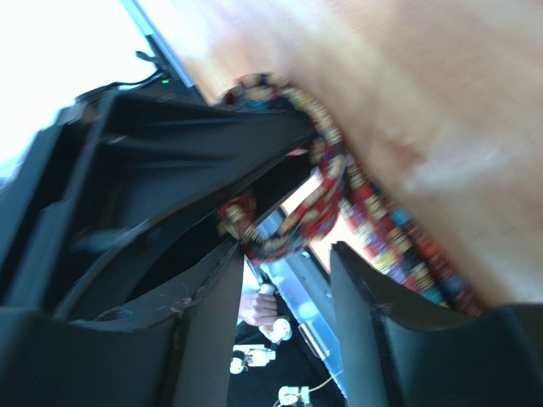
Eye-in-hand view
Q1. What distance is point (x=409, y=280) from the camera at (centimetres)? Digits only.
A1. 12.7

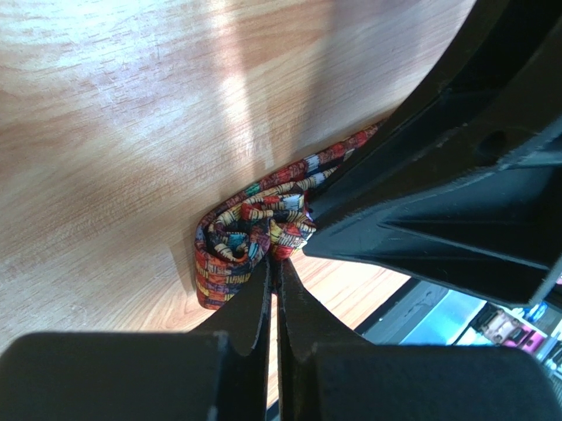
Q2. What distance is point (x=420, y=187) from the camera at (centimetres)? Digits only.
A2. 10.4

